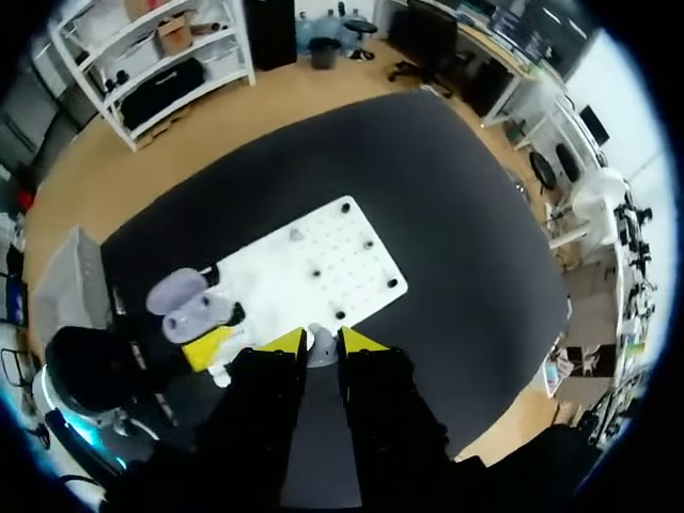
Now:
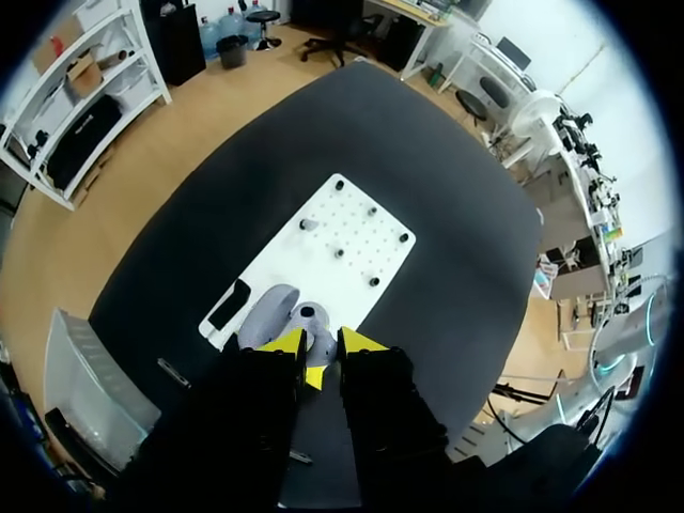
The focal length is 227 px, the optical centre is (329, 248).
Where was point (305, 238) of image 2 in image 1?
[291, 247]
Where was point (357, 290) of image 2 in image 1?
[319, 316]
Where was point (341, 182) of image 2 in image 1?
[347, 205]
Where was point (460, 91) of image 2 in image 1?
[534, 153]
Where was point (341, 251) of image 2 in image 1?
[318, 273]
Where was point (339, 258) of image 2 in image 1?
[314, 278]
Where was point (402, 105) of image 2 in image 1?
[452, 145]
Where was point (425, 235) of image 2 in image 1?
[419, 288]
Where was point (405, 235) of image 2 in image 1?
[394, 281]
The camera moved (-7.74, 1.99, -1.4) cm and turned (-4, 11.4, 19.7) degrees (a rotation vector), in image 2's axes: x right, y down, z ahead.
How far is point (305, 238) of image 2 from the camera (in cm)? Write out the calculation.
Same point in image 1: (291, 247)
Lens distortion: small
Without the rotation = (291, 247) rotated by (4, -11.4, -19.7) degrees = (242, 253)
Disparity in x = 242 − 305 = -63 px
Pixels from centre = 242 − 329 = -87 px
Depth = (focal length × move right − pixels from centre × move ahead) ÷ disparity = (227 × (-7.74) − (-87) × (-1.4)) ÷ (-63) = (-1756.98 − 121.8) ÷ (-63) = -1878.78 ÷ (-63) = 29.8 cm
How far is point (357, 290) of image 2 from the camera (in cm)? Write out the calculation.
Same point in image 1: (319, 316)
Lens distortion: small
Without the rotation = (319, 316) rotated by (4, -11.4, -19.7) degrees = (295, 307)
Disparity in x = 295 − 357 = -62 px
Pixels from centre = 295 − 329 = -34 px
Depth = (focal length × move right − pixels from centre × move ahead) ÷ disparity = (227 × (-7.74) − (-34) × (-1.4)) ÷ (-62) = (-1756.98 − 47.6) ÷ (-62) = -1804.58 ÷ (-62) = 29.1 cm
